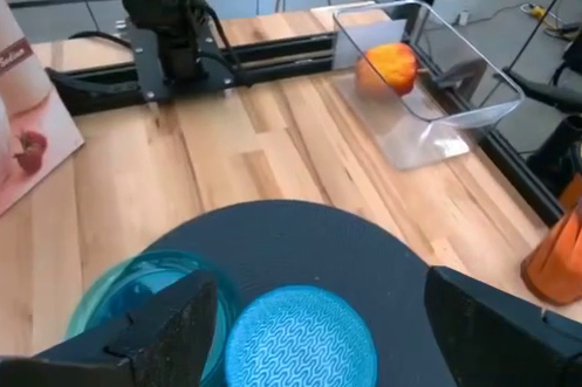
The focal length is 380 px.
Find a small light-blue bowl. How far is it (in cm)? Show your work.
Location: (301, 349)
Endpoints: (225, 352), (375, 352)
Size in pixels = 375 - 225 = 150 px
Real size: about 11.9 cm
Distance from the camera = focal length * real size / size in pixels = 380 * 11.9 / 150 = 30.1 cm
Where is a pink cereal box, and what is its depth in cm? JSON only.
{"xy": [0, 135], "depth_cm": 38.2}
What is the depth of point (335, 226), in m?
0.438
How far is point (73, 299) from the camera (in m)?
0.366
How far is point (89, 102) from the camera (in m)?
0.505
